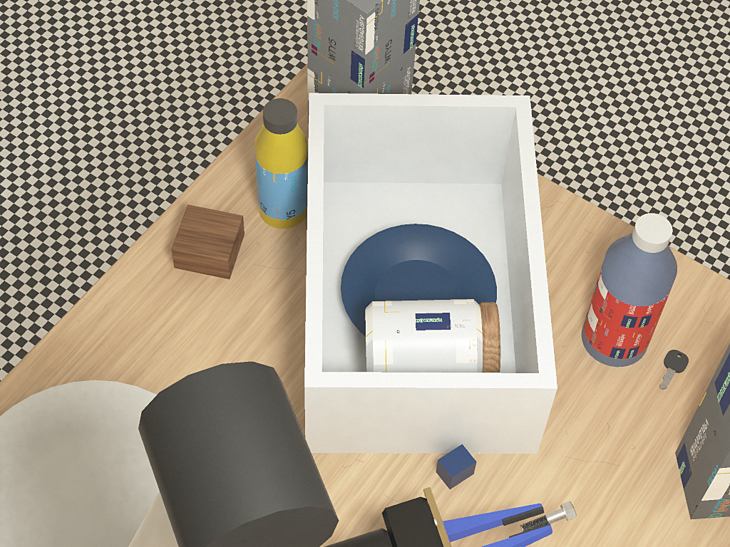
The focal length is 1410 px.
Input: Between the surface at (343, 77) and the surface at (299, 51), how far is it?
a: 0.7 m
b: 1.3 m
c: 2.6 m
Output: b
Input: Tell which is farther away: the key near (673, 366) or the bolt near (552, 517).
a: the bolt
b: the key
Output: b
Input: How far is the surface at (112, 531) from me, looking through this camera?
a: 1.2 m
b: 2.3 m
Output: a
